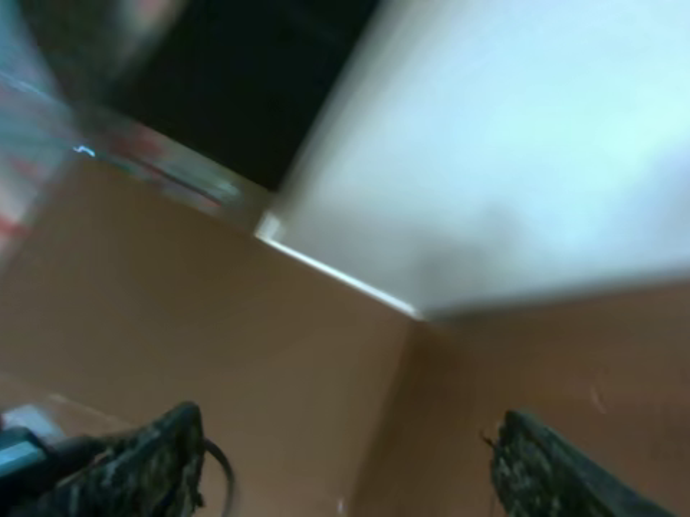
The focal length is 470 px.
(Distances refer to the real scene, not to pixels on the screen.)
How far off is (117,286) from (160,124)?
0.312 metres

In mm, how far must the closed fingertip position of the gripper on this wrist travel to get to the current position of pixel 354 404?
906

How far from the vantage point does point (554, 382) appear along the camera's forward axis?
1.844 ft

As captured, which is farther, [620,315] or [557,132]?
[620,315]

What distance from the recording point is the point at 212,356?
88.9 centimetres

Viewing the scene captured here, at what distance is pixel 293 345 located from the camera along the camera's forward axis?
3.092ft

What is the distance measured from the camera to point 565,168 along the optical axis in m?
0.418

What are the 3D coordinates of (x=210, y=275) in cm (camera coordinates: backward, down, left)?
(-91.4, 3.2, 26.0)

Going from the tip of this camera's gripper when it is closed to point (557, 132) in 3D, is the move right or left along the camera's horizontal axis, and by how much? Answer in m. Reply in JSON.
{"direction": "right", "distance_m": 0.174}

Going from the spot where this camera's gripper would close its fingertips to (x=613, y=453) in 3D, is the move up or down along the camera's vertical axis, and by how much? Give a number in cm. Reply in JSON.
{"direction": "down", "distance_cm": 15.6}

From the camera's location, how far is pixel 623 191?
0.414 m

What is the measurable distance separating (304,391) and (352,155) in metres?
0.549

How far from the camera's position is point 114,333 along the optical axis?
0.845 m

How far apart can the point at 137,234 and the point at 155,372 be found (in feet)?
0.850

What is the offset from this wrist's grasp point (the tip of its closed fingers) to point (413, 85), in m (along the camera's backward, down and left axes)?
(-0.311, -0.186, -0.058)

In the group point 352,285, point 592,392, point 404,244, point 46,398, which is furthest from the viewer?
point 352,285

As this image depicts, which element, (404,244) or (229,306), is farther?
(229,306)

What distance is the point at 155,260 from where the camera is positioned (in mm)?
889

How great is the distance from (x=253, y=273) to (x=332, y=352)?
0.229m

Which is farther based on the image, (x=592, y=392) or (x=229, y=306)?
(x=229, y=306)

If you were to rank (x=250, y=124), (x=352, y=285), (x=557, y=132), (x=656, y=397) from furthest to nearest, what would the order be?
(x=352, y=285), (x=250, y=124), (x=656, y=397), (x=557, y=132)

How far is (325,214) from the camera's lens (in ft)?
2.479

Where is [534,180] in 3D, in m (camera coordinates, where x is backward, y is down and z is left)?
(-0.454, -0.077, -0.186)

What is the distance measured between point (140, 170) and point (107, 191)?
0.239ft

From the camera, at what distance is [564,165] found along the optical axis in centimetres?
41.5

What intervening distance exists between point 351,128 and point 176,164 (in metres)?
0.484

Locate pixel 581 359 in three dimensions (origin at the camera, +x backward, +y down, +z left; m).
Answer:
(-0.538, 0.119, -0.278)
